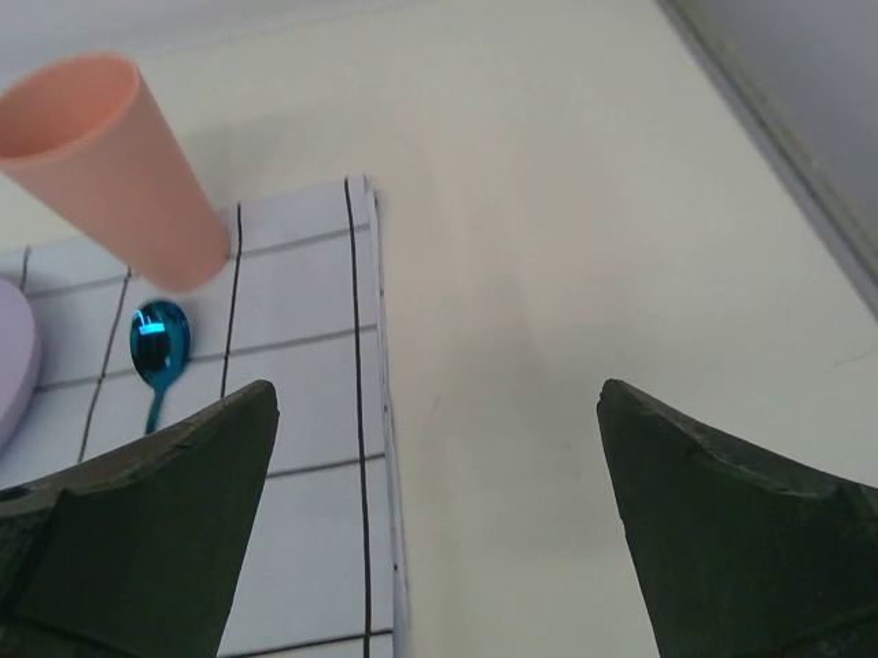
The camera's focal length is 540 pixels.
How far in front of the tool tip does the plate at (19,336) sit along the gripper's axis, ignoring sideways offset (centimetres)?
13.5

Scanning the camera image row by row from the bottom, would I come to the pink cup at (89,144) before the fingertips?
no

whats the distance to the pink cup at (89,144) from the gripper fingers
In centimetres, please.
22.6

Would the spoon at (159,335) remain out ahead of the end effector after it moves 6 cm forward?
yes

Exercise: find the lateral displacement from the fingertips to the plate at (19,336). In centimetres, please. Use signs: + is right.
-27.4

